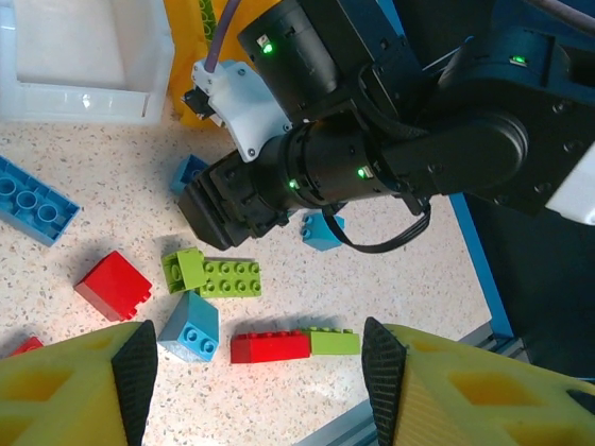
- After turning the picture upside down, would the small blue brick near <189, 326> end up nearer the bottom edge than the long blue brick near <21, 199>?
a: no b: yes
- a: no
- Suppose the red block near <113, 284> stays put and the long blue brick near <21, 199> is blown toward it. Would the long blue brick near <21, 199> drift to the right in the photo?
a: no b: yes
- b: yes
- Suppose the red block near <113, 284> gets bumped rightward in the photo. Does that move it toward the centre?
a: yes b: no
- a: yes
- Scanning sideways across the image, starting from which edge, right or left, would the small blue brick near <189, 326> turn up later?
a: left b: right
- b: right
